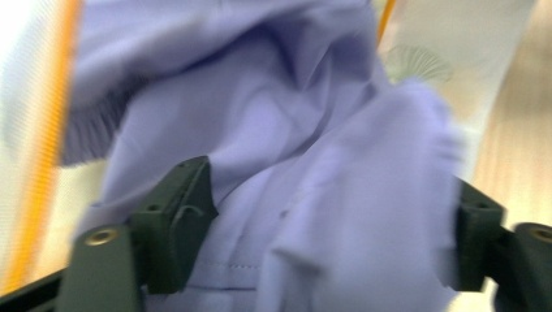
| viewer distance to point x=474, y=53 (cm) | 22.0 |
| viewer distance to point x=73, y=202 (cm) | 16.3 |
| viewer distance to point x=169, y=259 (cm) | 6.8 |
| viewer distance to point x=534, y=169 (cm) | 17.5 |
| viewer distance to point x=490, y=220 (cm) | 6.6 |
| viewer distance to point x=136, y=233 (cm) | 6.6 |
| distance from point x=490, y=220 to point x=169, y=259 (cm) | 7.7 |
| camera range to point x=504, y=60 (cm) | 22.1 |
